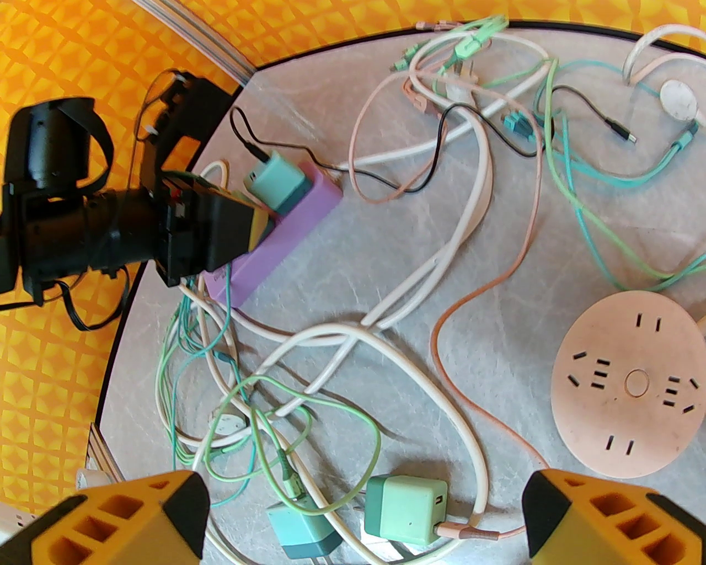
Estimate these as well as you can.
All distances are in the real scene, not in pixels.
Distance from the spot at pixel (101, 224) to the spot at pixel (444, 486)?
Estimated: 27.5 cm.

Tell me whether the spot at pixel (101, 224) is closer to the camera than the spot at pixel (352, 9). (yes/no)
yes

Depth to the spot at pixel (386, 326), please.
26.0 cm from the camera.

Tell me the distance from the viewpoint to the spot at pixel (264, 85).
51.5 cm.

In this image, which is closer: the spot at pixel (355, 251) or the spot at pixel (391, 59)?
The spot at pixel (355, 251), I think.

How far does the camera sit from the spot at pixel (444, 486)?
Looks like 19.7 cm.

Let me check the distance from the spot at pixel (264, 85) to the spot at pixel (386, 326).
Roughly 48.7 cm in a straight line.

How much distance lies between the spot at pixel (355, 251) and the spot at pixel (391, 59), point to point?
Close to 26.1 cm.

